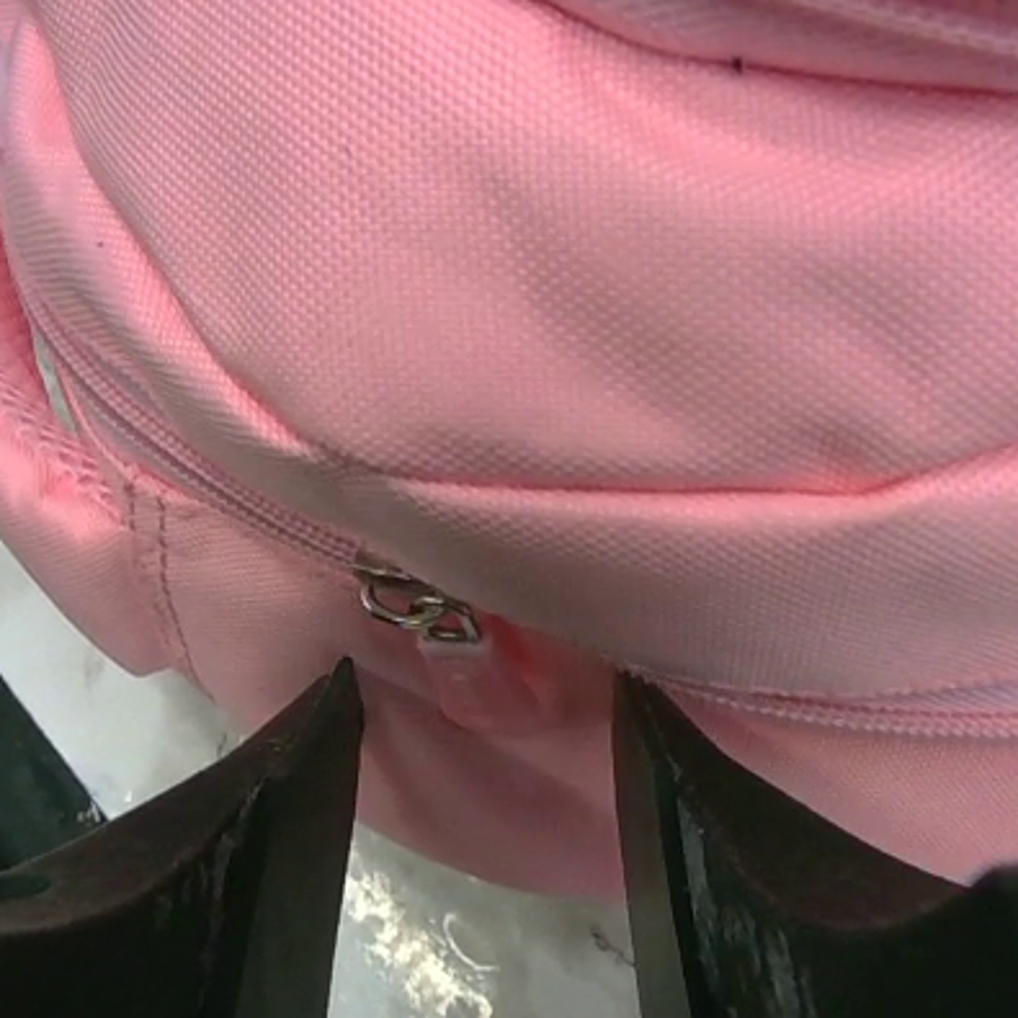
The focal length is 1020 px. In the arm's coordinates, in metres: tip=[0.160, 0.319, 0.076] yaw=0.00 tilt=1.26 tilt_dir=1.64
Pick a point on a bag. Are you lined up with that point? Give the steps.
Bag: at (807, 338)
Spot straight below the gripper: (483, 703)
Gap right in the picture ~ 0.044 m
Gap up in the picture ~ 0.008 m
Picture right, in the arm's axes = (cos(yaw), sin(yaw)) = (cos(0.00), sin(0.00)) = (1.000, 0.000)
Picture up, in the arm's axes = (-sin(yaw), cos(yaw)) = (0.000, 1.000)
Move = gap right * picture right + gap up * picture up = 0.044 * (1.000, 0.000) + 0.008 * (0.000, 1.000) = (0.044, 0.008) m
Goal = tip + move = (0.160, 0.319) + (0.044, 0.008) = (0.204, 0.327) m
Length of the move = sqrt(0.044**2 + 0.008**2) = 0.045 m
Lined up (within 0.02 m)? 0.045 >= 0.02, so no
